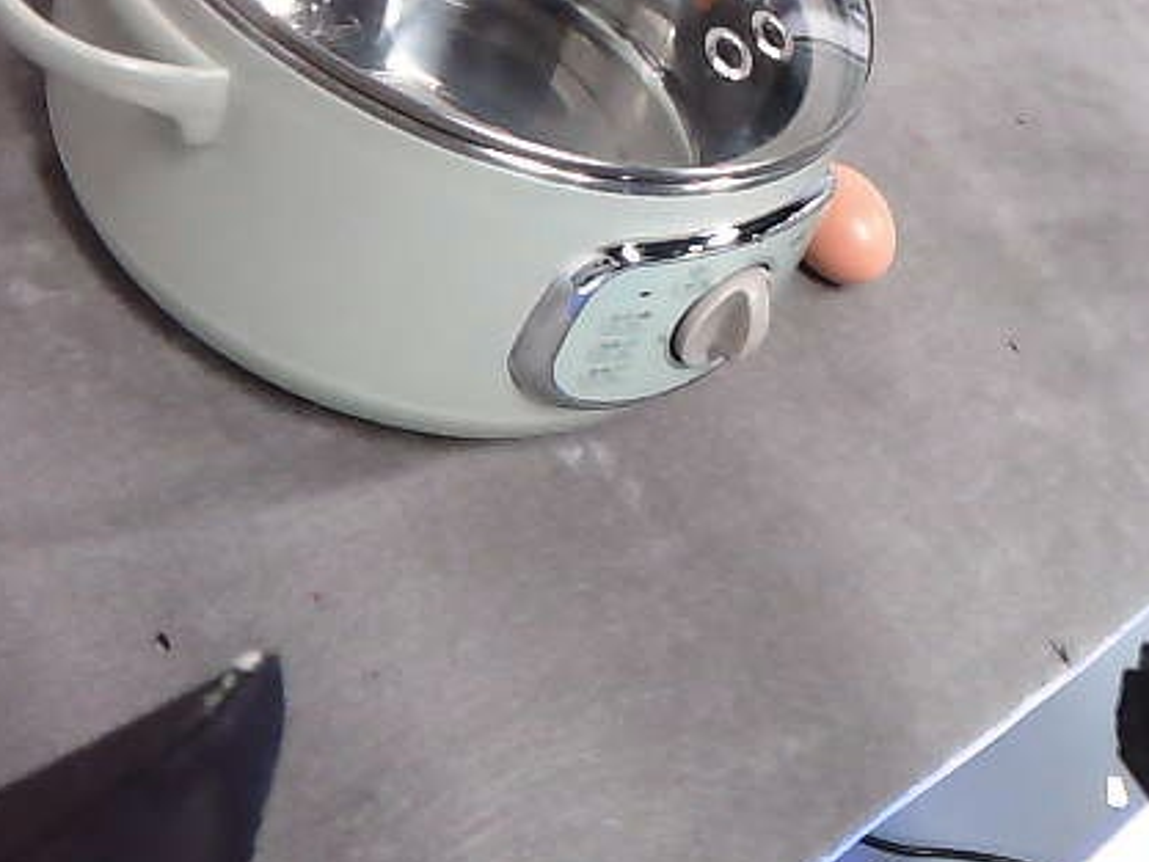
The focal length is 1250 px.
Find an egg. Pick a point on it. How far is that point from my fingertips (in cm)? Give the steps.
Where the fingertips would meet: at (708, 691), depth ≈ 13.3 cm
Egg: at (850, 246), depth ≈ 53.7 cm
Ahead = object depth − fingertip depth = 53.7 − 13.3 = 40.4 cm
Right of the fingertips ≈ 6.1 cm
Down from the fingertips ≈ -11.0 cm
Distance = √(ahead² + right² + down²) = √(40.4² + 6.1² + (-11.0)²) = 42.3 cm
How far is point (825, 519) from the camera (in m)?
0.47
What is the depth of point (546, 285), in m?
0.34
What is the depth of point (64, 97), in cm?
37.1
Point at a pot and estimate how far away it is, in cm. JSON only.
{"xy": [348, 174], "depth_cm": 31.7}
